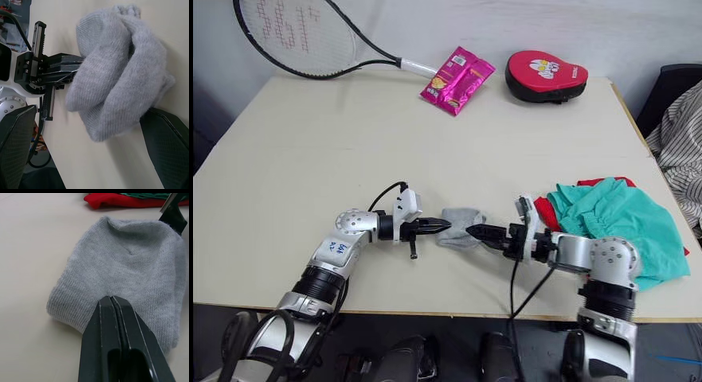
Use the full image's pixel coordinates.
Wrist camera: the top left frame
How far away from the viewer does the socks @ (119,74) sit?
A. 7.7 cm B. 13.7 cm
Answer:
A
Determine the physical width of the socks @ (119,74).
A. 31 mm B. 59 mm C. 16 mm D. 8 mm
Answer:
B
